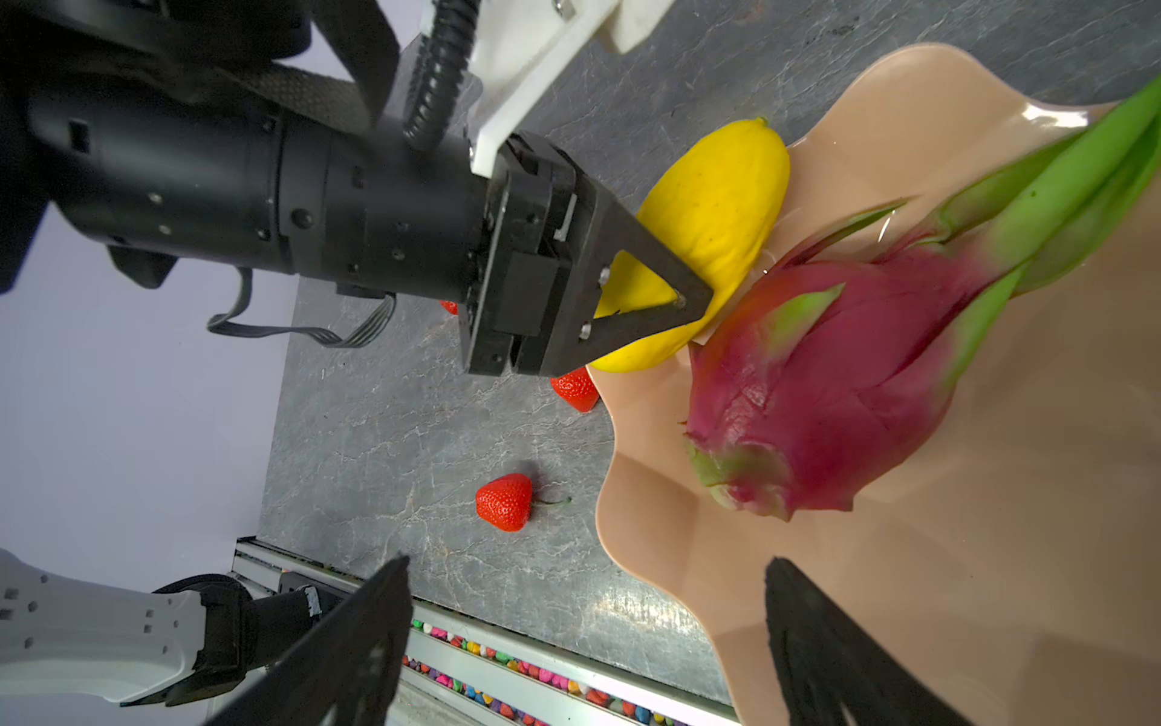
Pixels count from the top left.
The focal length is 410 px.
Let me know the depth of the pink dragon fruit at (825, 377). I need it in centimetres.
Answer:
13.8
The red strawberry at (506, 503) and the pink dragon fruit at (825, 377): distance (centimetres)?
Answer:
22.4
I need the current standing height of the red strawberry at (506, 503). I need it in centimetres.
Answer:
3.7
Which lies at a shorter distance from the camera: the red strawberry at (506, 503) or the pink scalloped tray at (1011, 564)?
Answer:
pink scalloped tray
